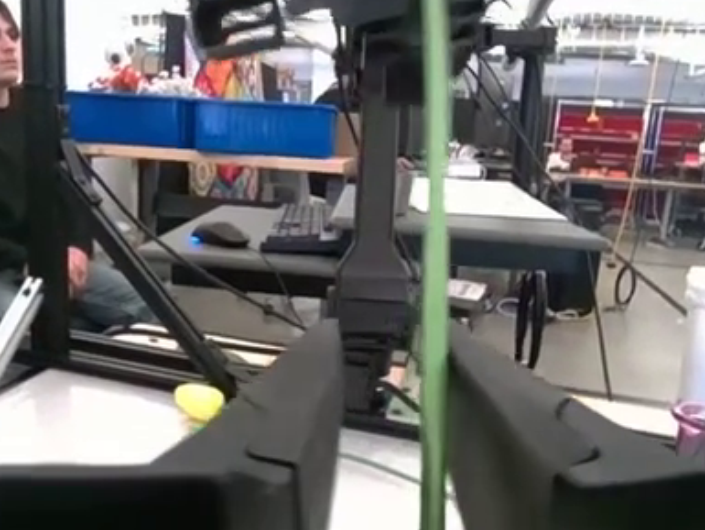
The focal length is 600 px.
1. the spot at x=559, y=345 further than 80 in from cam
Yes.
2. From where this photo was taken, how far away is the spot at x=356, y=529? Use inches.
It's roughly 18.2 in from the lens.
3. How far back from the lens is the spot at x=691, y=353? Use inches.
It's 106.7 in away.
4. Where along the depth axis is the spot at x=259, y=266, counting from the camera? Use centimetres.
97.5 cm, roughly.
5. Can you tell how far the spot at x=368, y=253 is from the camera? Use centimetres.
57.1 cm, roughly.
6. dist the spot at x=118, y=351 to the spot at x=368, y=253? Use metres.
Around 0.336 m.
